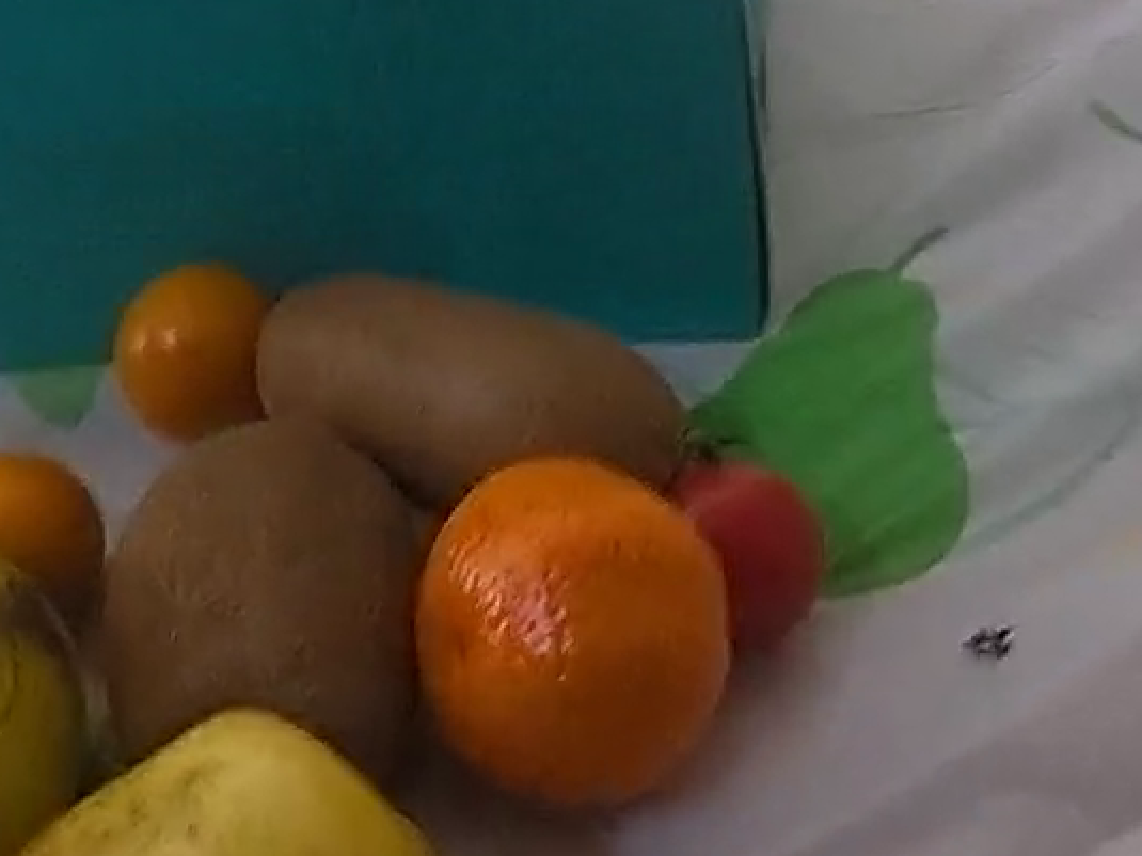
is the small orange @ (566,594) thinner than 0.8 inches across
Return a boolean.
false
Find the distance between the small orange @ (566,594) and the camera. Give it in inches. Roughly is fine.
approx. 8 inches
